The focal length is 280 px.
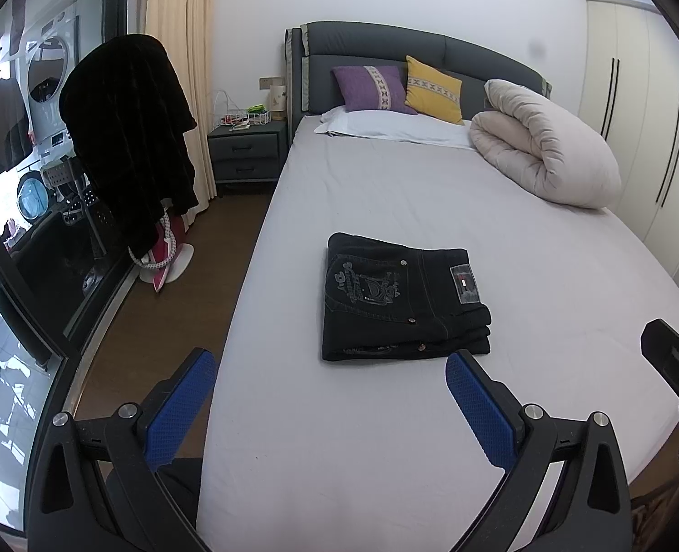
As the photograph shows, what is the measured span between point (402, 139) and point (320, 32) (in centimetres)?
92.2

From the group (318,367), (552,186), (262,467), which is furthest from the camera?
(552,186)

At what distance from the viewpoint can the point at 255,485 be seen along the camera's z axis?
0.188 m

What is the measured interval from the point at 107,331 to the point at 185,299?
15.79 inches

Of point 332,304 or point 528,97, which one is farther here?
point 528,97

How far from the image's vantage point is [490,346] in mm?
311

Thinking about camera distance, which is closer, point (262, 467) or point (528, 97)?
point (262, 467)

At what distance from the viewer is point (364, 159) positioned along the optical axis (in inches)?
34.04

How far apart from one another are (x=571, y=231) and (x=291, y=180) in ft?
2.636

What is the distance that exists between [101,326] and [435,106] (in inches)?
77.64

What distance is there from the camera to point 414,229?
1.729 feet

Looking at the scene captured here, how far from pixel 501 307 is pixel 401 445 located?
0.829ft

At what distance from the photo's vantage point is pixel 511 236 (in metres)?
0.537

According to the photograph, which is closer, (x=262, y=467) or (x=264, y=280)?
(x=262, y=467)

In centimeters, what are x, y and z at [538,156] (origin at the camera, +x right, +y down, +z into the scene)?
(79.2, -47.0, 84.5)

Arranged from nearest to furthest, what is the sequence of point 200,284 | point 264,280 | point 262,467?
point 262,467, point 264,280, point 200,284

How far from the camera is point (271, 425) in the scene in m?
0.235

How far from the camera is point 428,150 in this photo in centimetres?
106.0

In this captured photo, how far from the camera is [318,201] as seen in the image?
598 mm

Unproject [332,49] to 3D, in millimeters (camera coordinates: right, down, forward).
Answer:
(-35, -1358, 1303)

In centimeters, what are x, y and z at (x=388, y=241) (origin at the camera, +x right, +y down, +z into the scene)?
(8.5, -5.9, 48.7)

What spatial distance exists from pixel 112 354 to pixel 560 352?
1.303 m

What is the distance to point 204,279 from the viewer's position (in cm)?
112.3
